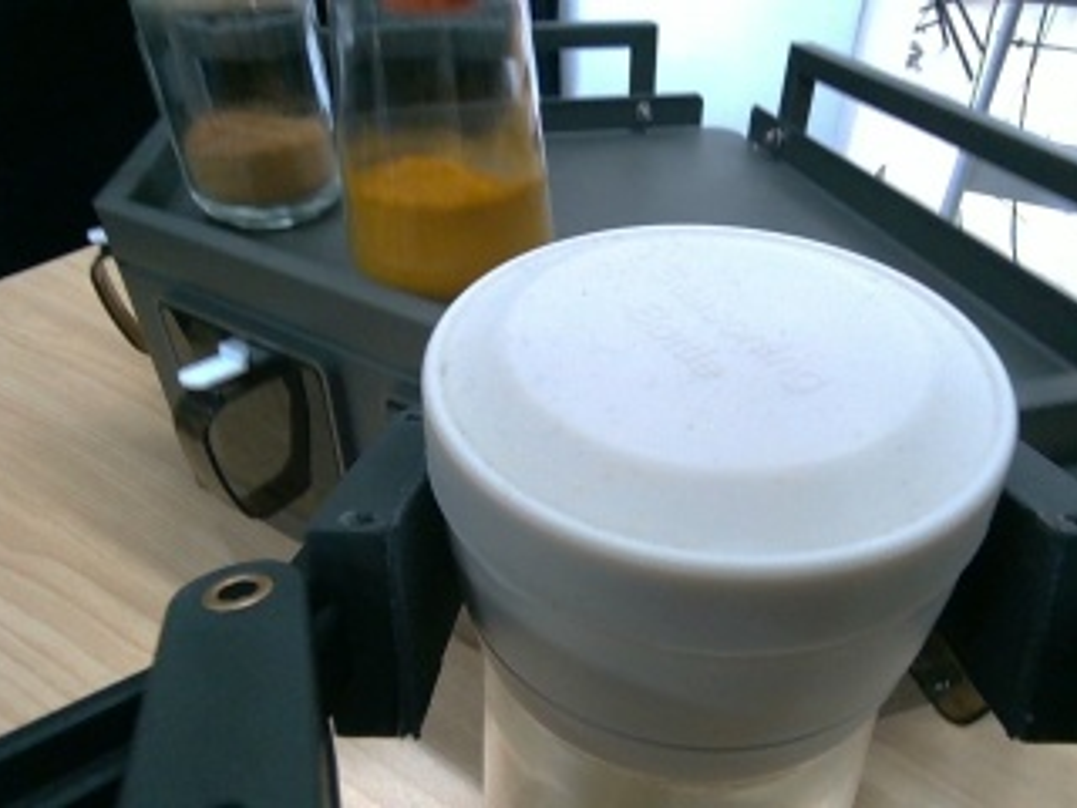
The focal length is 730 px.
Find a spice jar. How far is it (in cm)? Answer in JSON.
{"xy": [439, 116], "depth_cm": 19.8}
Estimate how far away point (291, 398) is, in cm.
24.1
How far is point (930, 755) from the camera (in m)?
0.26
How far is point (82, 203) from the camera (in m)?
1.19
